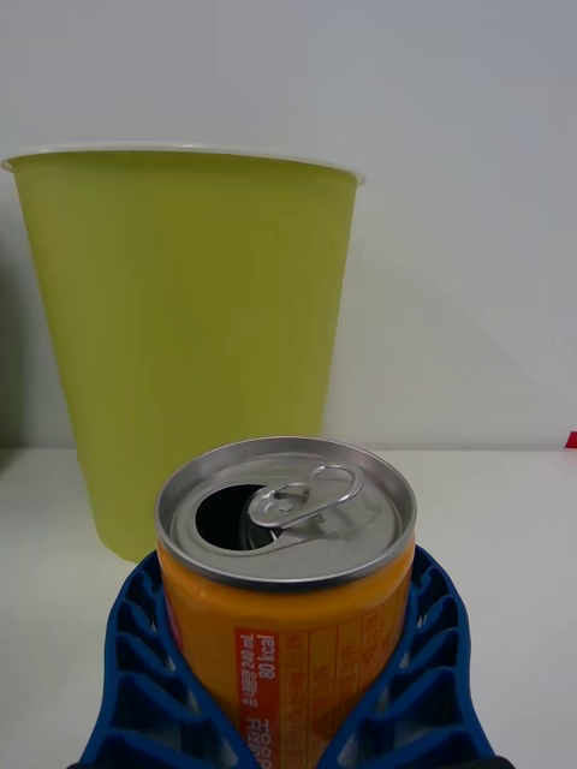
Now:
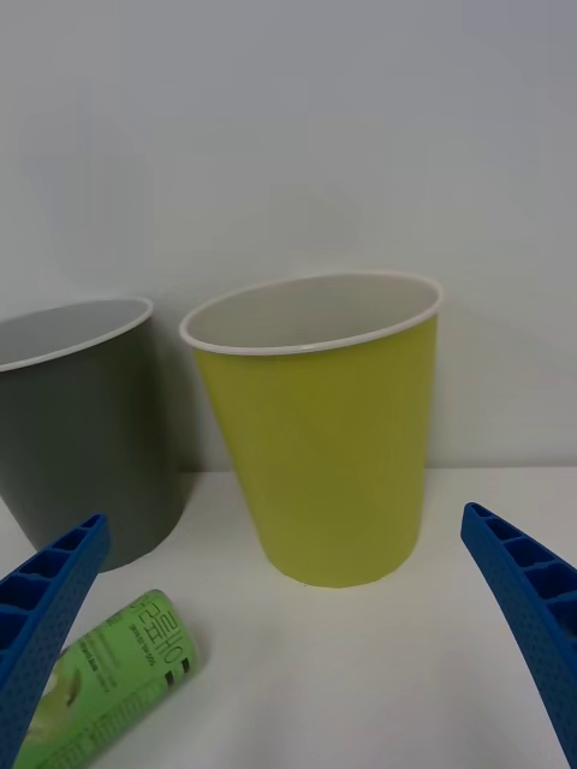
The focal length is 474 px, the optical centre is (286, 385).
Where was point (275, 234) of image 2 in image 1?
[158, 127]
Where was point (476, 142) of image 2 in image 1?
[393, 56]
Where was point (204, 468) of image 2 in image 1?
[29, 444]
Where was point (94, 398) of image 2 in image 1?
out of view
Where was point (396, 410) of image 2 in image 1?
[302, 288]
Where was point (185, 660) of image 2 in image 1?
out of view
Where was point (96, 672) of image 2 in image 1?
out of view
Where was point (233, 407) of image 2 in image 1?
[70, 259]
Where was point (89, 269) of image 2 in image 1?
out of view
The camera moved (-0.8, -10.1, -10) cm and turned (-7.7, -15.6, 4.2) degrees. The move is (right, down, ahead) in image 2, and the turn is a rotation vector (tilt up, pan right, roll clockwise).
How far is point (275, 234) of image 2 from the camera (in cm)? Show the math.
Same point in image 1: (158, 127)
Lens distortion: small
With the camera's turn undone = (158, 127) rotated by (7.7, 15.6, -4.2) degrees = (264, 57)
Shift in y = 57 - 234 = -177 px
Pixels from centre = 57 - 385 = -328 px
Depth = (focal length * move down - pixels from centre * move ahead) / shift = (474 * (-10.1) - (-328) * (-10)) / (-177) = (-4787.4 - 3280) / (-177) = -8067.4 / (-177) = 45.6 cm
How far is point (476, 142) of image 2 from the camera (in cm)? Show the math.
Same point in image 1: (393, 56)
Lens distortion: small
With the camera's turn undone = (393, 56) rotated by (7.7, 15.6, -4.2) degrees = (531, -108)
Shift in y = -108 - 142 = -250 px
Pixels from centre = -108 - 385 = -493 px
Depth = (focal length * move down - pixels from centre * move ahead) / shift = (474 * (-10.1) - (-493) * (-10)) / (-250) = (-4787.4 - 4930) / (-250) = -9717.4 / (-250) = 38.9 cm
